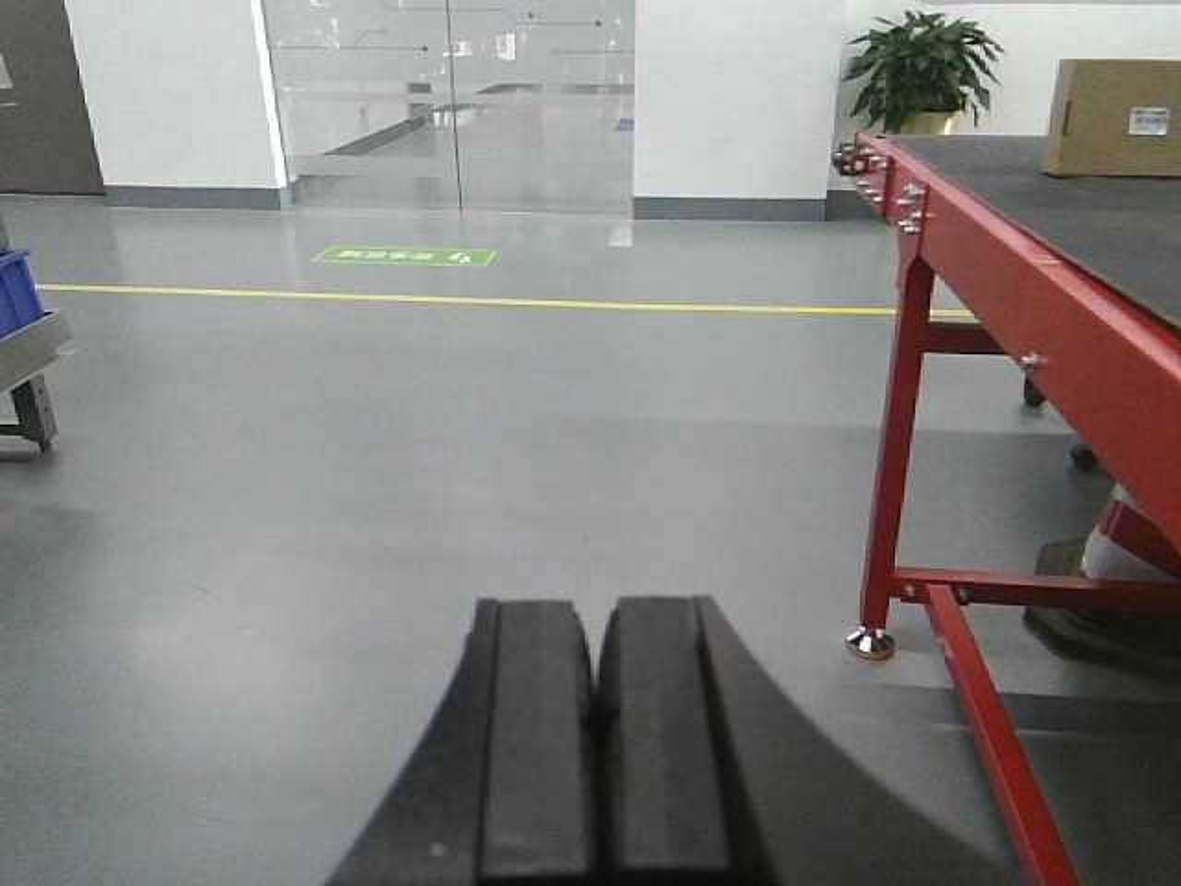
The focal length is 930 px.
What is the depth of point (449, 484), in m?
2.045
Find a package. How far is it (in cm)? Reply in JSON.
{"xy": [1117, 106], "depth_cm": 133.5}
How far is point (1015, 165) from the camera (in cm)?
148.8
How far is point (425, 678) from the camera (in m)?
1.482
